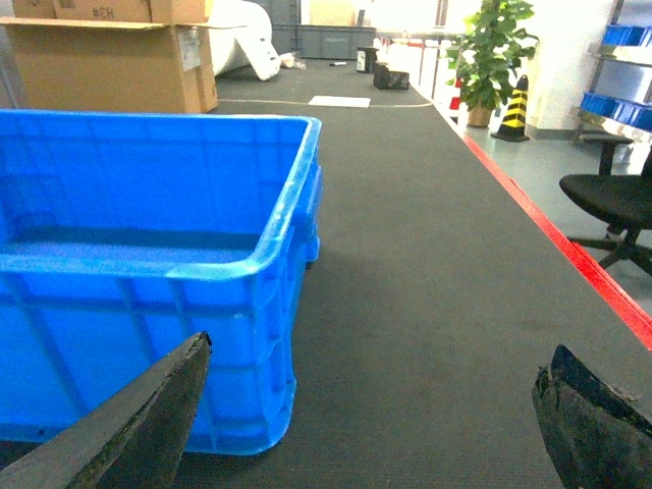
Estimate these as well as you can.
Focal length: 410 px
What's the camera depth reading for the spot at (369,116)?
129.8 centimetres
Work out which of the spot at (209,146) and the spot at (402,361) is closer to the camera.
the spot at (402,361)
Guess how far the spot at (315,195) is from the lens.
38.7 centimetres
